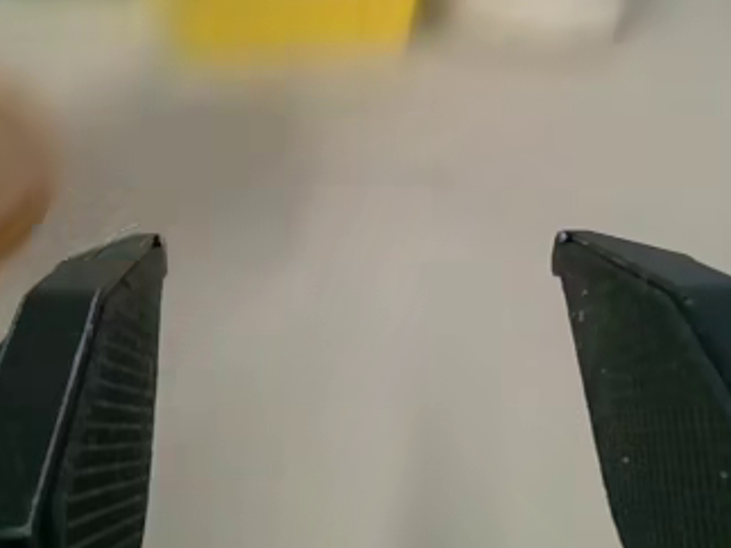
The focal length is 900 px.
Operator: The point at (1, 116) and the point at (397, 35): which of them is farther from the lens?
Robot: the point at (397, 35)
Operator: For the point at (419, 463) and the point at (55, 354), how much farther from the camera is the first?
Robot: 136 mm
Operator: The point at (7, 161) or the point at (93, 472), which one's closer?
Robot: the point at (93, 472)
